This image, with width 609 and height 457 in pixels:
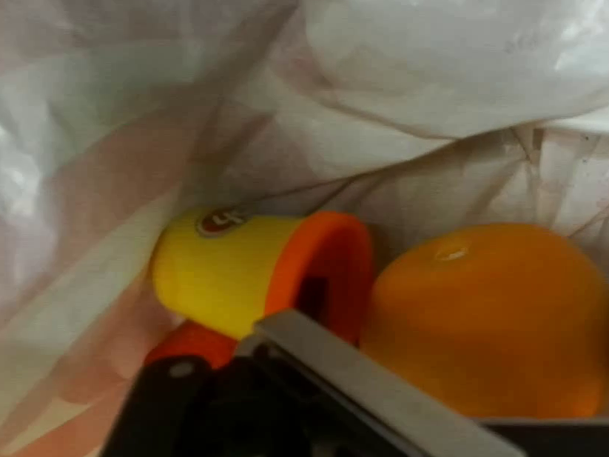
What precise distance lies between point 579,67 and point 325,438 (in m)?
0.13

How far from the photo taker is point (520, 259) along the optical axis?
148mm

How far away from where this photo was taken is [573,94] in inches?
6.07

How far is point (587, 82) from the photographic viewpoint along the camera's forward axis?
151mm

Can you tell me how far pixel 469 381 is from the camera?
0.438 ft

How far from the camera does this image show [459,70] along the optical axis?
160 millimetres

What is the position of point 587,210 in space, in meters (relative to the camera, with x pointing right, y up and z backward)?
(0.099, 0.006, -0.179)

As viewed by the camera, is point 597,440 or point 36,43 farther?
point 36,43

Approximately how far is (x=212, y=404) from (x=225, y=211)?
0.09 meters

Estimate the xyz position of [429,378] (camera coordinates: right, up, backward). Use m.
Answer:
(0.032, -0.039, -0.138)

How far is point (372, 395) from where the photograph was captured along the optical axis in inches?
3.48

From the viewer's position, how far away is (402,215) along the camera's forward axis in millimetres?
197

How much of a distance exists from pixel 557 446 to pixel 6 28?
5.67 inches

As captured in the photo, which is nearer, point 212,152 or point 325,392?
point 325,392

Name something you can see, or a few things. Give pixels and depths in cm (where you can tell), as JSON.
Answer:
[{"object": "orange fruit", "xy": [497, 322], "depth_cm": 13.6}, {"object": "orange lid", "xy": [351, 273]}]

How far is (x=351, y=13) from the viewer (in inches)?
6.27

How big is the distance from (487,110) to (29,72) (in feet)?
0.41

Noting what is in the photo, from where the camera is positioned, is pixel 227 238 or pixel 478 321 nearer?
pixel 478 321
